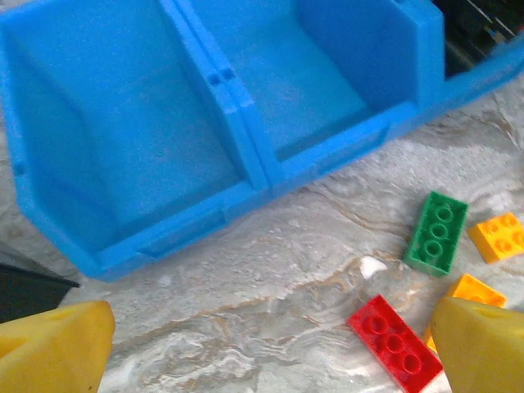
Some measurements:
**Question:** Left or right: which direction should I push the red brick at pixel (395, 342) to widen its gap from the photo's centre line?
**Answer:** Right.

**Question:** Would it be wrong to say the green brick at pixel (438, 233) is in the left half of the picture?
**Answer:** Yes.

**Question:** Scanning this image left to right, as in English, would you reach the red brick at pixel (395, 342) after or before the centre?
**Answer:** After.

